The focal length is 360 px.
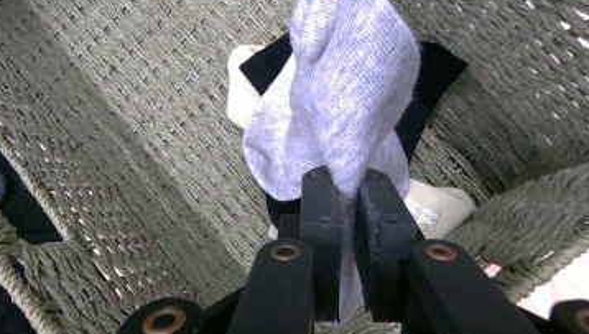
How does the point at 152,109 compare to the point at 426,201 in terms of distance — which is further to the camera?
the point at 152,109

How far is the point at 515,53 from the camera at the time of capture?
18.4 centimetres

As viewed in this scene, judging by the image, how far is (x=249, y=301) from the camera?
5.9 centimetres

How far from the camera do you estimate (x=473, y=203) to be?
0.769ft

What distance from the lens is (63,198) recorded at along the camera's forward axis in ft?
0.744

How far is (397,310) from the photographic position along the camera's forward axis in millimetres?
80

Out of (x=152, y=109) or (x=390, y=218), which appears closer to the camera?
(x=390, y=218)

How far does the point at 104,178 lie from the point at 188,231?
0.079 m

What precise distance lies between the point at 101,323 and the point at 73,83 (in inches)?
7.73

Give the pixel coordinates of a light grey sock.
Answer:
(349, 101)

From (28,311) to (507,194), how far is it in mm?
254

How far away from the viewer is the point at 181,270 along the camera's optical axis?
0.879ft

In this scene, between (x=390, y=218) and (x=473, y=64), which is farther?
(x=473, y=64)

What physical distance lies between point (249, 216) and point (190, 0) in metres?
0.169

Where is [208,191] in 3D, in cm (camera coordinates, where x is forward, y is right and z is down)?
(26.7, -6.3, 1.8)

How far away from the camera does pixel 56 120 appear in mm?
289

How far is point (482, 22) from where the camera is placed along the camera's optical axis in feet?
0.622

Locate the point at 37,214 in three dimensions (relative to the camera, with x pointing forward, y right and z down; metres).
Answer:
(0.324, -0.228, 0.042)
